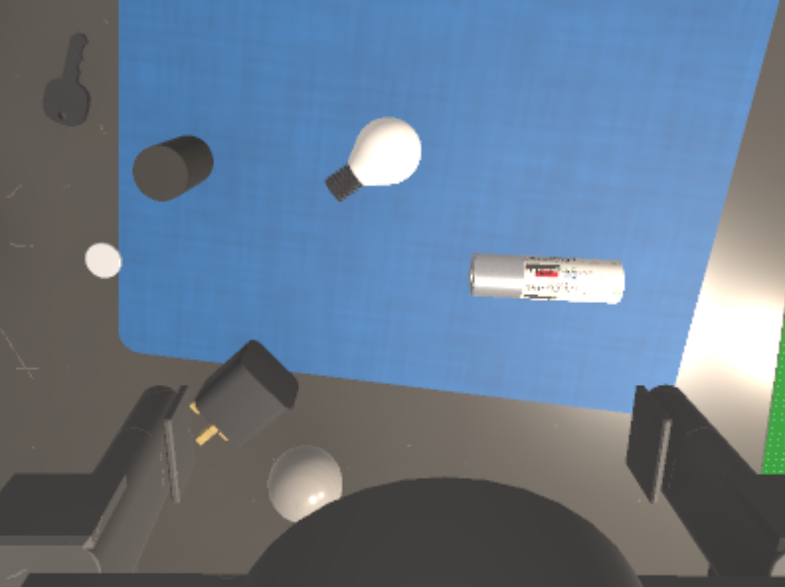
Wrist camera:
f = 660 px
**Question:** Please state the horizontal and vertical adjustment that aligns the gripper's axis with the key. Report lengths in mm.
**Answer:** It needs 154 millimeters left and 61 millimeters up.

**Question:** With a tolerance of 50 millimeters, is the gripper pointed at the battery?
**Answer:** No.

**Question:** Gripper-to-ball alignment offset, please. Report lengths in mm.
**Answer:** Jog 40 millimeters left and 131 millimeters down.

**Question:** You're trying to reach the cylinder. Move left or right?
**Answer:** For the cylinder, it's left.

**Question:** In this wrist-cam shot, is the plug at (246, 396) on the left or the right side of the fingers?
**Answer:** Pretty sure it's left.

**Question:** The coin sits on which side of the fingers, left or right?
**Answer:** I'm going with left.

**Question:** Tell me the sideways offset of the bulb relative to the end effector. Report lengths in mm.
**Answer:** Close to 4 millimeters left.

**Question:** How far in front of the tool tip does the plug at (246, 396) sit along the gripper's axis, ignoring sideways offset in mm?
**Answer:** I'd say 158 millimeters.

